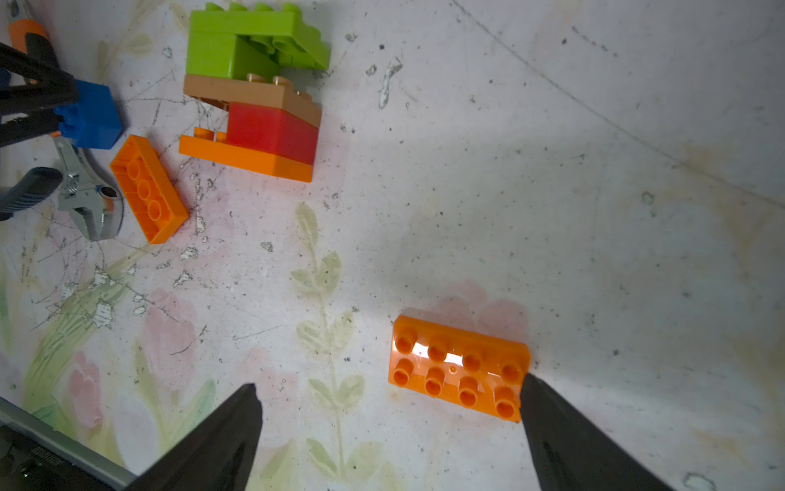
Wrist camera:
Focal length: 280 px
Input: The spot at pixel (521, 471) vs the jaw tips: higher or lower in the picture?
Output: Lower.
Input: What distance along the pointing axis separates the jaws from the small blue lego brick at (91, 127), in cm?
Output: 13.9 centimetres.
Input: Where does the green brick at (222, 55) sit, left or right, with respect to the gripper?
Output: Left.
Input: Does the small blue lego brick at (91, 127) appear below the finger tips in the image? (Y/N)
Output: N.
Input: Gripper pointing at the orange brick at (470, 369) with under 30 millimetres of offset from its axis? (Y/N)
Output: N.
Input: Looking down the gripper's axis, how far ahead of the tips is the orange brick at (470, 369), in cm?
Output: 2.5 centimetres.
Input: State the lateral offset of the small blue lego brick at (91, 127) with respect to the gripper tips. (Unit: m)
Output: 0.209 metres to the left.
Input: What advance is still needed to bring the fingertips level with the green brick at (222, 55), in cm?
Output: 9.4 centimetres.
